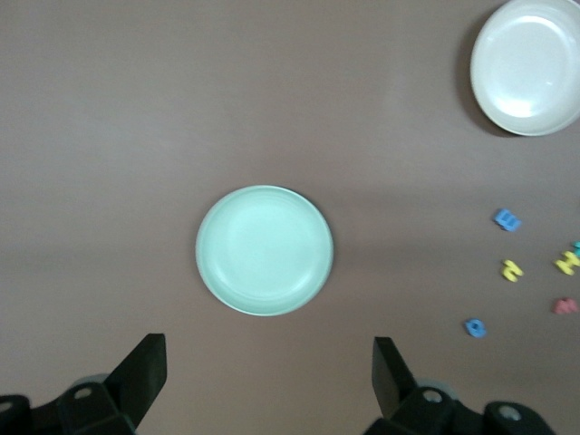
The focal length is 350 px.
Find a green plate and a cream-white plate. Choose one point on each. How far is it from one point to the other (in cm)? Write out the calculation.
Green plate: pixel (265, 240), depth: about 54.4 cm
Cream-white plate: pixel (526, 50), depth: about 52.7 cm
Difference across the image: about 49.1 cm
Depth difference = 54.4 - 52.7 = 1.7 cm
Total distance = sqrt(difference across the image^2 + depth difference^2) = sqrt(49.1^2 + 1.7^2) = 49.1 cm
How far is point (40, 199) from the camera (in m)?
0.517
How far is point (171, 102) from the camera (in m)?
0.509
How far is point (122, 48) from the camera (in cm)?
49.3
